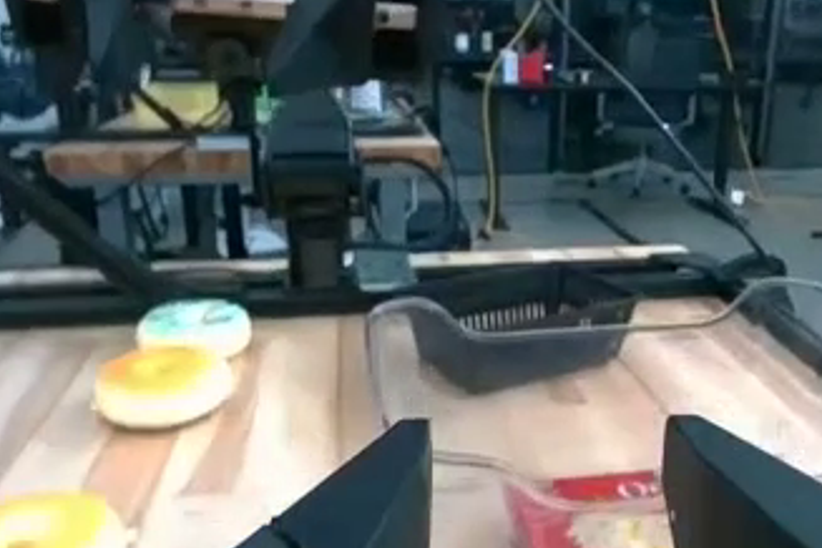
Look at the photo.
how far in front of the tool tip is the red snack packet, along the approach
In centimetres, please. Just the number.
20.8
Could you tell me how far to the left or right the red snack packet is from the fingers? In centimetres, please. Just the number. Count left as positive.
-3.6
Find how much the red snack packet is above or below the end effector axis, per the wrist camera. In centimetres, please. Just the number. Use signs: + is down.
16.3
